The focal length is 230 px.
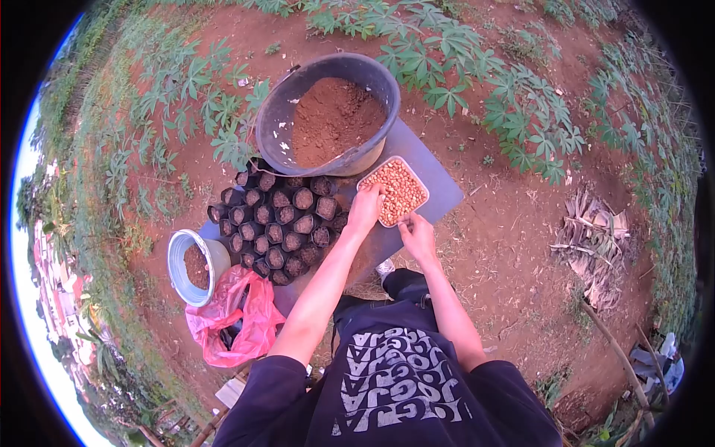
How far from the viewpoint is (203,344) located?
61.7 cm

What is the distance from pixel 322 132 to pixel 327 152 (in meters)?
0.069

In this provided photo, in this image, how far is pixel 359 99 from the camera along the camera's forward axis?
0.532 m

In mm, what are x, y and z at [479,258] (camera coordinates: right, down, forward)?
(757, 186, 1341)

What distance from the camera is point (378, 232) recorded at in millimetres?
639

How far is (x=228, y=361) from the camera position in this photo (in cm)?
61.5

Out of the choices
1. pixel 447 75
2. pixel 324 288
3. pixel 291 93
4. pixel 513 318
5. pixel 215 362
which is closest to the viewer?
pixel 324 288

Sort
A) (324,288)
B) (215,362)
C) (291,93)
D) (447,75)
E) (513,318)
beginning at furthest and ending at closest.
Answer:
(513,318), (447,75), (215,362), (291,93), (324,288)

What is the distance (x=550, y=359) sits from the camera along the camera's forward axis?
1343mm

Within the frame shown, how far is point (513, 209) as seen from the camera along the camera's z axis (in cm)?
128.7

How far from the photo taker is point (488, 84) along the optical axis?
1198 millimetres

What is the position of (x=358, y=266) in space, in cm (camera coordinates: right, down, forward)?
(-1.3, 10.6, 64.7)

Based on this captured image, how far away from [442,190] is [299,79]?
46.9cm

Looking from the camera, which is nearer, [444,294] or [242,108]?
[444,294]

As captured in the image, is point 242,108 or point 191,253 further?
point 242,108

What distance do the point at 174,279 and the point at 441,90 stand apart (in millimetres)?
1467

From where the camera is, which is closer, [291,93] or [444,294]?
[444,294]

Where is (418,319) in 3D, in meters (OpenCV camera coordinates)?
(0.121, 0.195, 0.457)

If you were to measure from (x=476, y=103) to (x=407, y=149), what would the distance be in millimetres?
1093

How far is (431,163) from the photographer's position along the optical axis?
1.975 ft

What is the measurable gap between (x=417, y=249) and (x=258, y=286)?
519 mm

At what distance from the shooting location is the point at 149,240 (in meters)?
1.604

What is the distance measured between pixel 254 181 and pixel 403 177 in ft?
1.447
